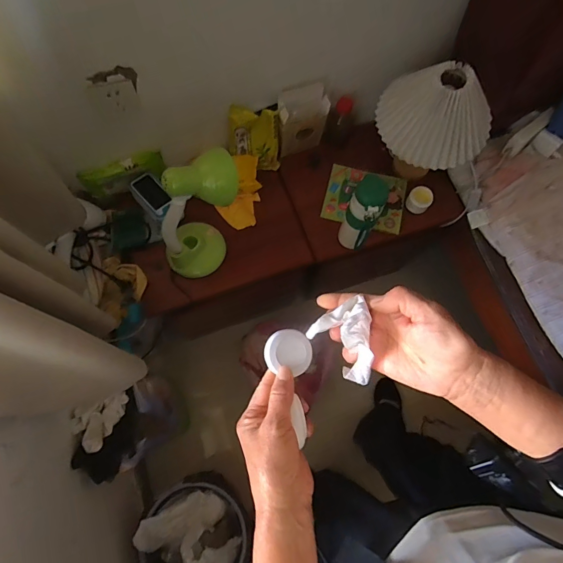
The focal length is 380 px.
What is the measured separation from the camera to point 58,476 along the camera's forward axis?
79.4cm

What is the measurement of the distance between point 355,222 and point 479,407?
1.982 ft

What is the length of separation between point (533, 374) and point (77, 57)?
128.0 centimetres

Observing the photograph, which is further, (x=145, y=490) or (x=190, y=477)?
(x=145, y=490)

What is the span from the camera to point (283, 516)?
305 mm

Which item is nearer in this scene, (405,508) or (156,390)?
(405,508)

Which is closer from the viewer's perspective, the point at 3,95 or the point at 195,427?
the point at 3,95

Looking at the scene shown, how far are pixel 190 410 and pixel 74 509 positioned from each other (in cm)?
58.9

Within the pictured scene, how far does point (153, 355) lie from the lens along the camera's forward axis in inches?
55.22

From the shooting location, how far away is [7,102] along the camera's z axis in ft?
2.217

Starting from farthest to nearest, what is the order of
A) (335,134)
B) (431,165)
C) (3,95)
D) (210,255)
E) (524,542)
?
(335,134) > (210,255) > (431,165) > (3,95) > (524,542)

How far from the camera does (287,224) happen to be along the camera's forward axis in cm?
101.2

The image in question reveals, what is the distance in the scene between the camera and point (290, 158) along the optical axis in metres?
1.069

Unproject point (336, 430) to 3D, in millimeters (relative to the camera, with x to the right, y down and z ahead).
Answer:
(195, 529, 1340)

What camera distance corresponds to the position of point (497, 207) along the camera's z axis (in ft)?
3.164

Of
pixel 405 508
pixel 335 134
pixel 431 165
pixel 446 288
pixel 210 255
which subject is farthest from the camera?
pixel 446 288

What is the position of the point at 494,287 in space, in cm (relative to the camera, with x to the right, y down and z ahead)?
(58.1, 1.7, 102.7)

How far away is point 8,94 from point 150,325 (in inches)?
23.26

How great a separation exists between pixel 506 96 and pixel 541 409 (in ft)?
3.632

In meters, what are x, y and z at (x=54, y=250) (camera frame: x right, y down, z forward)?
(-0.543, -0.074, 0.899)

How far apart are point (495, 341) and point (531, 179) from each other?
1.534 ft

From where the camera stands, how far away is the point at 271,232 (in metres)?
1.002

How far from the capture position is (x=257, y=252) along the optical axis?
0.979 m
